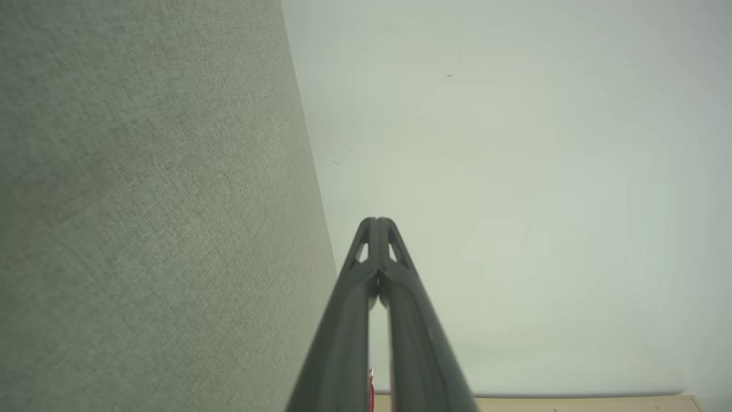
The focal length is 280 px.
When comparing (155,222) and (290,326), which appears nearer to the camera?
(155,222)

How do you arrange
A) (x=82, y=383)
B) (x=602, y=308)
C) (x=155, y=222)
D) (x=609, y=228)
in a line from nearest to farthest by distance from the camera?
(x=82, y=383), (x=155, y=222), (x=609, y=228), (x=602, y=308)

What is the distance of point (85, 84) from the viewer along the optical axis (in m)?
0.108

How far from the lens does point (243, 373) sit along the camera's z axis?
22.4 cm

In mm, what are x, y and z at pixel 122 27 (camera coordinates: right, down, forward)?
(-117, -90, 122)

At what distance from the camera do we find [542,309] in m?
0.727

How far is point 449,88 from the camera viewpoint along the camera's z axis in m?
0.542

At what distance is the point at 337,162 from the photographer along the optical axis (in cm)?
64.2

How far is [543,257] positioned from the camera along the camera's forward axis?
657 millimetres

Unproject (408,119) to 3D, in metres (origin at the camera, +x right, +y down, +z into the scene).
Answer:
(0.086, -0.206, 0.580)

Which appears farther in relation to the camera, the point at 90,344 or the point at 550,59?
the point at 550,59

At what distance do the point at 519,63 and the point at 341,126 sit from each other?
1.187ft

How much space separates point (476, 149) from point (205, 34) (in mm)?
521

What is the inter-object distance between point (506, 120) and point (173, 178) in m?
0.570

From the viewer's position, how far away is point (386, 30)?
492mm

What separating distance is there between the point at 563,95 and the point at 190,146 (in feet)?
1.955

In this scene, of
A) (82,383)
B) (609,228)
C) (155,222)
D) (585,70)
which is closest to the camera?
(82,383)

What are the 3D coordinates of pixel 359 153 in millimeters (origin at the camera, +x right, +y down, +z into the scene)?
(-18, -146, 626)

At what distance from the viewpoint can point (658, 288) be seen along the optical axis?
0.644m

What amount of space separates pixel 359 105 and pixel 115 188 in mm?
508

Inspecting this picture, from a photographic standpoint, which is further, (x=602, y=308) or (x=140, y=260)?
(x=602, y=308)

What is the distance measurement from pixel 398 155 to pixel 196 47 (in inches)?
19.16

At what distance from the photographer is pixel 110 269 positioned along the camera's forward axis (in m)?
0.122
